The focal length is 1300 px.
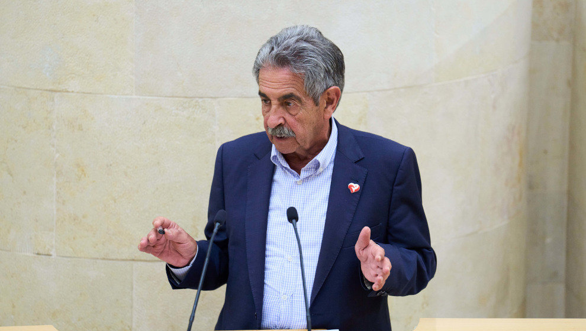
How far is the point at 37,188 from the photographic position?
25.1 feet

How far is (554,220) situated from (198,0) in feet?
14.1

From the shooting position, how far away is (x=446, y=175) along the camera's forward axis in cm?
850

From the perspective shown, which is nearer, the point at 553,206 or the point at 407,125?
the point at 407,125

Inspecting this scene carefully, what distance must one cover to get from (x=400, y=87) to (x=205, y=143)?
128 centimetres

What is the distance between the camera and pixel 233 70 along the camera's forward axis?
745 cm

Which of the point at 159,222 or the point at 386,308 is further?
the point at 386,308

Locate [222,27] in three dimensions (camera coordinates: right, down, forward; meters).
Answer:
(-0.40, -0.78, 7.33)

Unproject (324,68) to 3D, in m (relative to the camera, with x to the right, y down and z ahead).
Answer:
(0.12, -0.36, 4.86)

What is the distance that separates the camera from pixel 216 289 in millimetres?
7906

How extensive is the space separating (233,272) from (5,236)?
10.4 ft

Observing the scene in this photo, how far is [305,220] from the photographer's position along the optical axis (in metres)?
4.96

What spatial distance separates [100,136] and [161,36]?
2.26ft

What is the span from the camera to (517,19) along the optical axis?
907cm

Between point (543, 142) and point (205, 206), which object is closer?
point (205, 206)

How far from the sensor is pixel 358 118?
7.82 m

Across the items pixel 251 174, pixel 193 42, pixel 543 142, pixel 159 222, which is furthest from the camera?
pixel 543 142

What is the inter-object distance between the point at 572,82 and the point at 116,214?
4006 millimetres

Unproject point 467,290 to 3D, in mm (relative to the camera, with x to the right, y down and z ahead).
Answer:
(1215, 873, 9047)

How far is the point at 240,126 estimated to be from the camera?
7562 millimetres

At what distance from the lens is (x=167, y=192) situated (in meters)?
7.62

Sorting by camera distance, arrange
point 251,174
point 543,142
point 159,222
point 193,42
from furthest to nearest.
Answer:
1. point 543,142
2. point 193,42
3. point 251,174
4. point 159,222

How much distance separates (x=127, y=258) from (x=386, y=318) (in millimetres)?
2851
